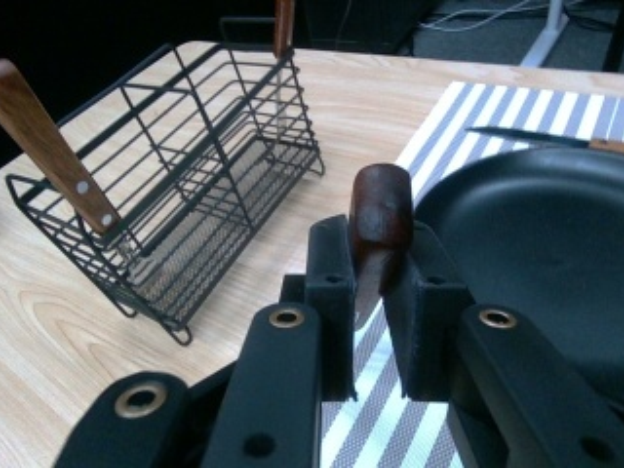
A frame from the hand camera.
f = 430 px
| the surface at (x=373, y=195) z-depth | 8.6 centimetres. |
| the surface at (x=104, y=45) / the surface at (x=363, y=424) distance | 102.9 centimetres. |
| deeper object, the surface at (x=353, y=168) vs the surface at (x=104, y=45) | The surface at (x=104, y=45). |
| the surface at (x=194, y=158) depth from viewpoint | 26.0 centimetres. |
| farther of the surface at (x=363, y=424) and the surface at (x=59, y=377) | The surface at (x=59, y=377). |
